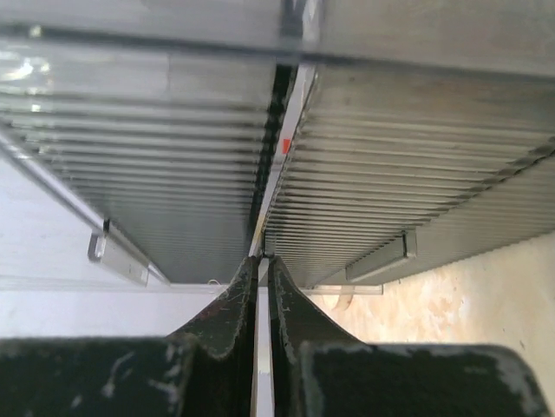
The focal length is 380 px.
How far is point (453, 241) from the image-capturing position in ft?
0.47

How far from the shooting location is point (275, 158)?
0.08m

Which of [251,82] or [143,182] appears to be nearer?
[251,82]

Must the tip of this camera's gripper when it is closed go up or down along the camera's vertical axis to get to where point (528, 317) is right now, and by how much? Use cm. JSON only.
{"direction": "down", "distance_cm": 2.1}

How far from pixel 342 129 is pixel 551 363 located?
0.13 metres

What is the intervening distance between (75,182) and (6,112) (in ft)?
0.10

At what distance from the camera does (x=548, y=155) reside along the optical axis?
0.252ft

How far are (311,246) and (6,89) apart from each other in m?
0.11

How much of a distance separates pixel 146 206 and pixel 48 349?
0.08 metres

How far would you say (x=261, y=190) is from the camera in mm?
96

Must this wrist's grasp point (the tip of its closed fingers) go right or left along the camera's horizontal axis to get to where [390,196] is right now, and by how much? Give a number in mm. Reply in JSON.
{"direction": "right", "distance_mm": 34}

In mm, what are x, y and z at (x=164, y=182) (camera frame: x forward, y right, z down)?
(92, -28, -7)

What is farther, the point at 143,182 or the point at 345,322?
the point at 345,322

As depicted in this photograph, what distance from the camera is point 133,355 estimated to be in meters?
0.03

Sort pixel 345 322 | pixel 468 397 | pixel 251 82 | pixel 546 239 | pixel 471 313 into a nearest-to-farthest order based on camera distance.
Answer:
1. pixel 468 397
2. pixel 251 82
3. pixel 546 239
4. pixel 471 313
5. pixel 345 322

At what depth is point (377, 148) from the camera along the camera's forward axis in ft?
0.25

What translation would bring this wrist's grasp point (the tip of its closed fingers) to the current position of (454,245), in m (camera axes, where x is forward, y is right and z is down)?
(0.000, 0.075, -0.007)

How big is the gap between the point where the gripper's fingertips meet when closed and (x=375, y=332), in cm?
18.8

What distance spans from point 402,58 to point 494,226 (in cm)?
9.6

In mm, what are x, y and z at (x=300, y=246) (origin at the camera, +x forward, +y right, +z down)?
(150, 9, 15)

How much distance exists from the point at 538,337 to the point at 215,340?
133 millimetres

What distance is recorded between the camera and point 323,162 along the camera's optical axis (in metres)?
0.08

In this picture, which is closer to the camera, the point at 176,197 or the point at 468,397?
the point at 468,397

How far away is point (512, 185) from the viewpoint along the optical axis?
92mm

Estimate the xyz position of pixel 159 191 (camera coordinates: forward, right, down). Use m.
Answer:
(0.098, -0.031, -0.004)

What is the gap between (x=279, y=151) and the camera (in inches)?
3.01

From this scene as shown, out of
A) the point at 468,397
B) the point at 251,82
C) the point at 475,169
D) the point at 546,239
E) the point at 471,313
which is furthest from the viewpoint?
the point at 471,313
